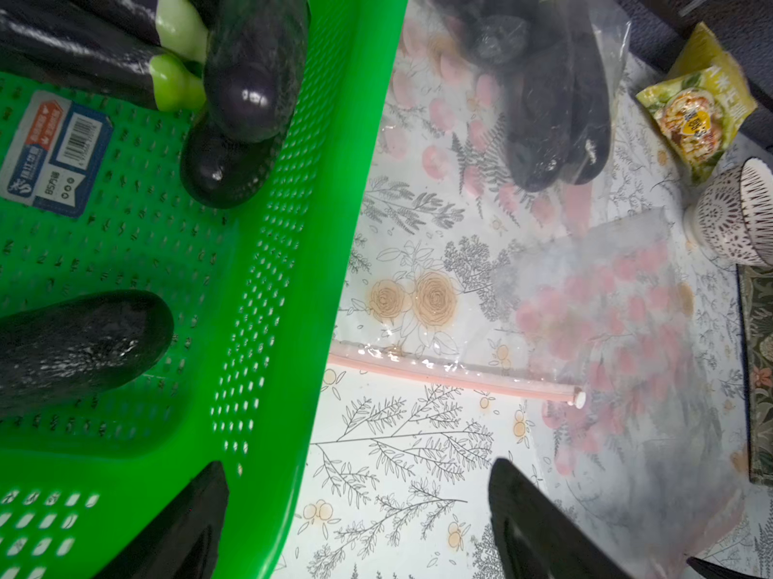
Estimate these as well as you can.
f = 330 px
If the wrist turned the camera toward the green basket located at column 26, row 498, would it be turning left or right? -> Left
To group a napkin with the green basket located at column 26, row 498, which side of the photo, right or left, should it be placed on? -> Left
